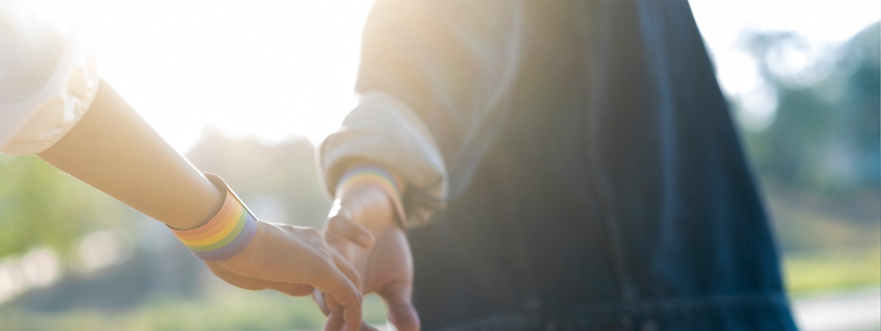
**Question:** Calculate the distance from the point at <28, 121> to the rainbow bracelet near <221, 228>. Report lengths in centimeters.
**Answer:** 19.4 cm

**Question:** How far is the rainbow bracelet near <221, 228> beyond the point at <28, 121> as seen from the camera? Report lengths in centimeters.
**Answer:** 12.5 cm

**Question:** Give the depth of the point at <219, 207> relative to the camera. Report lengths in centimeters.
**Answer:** 85.8 cm

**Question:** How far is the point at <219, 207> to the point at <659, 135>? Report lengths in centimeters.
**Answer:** 50.5 cm

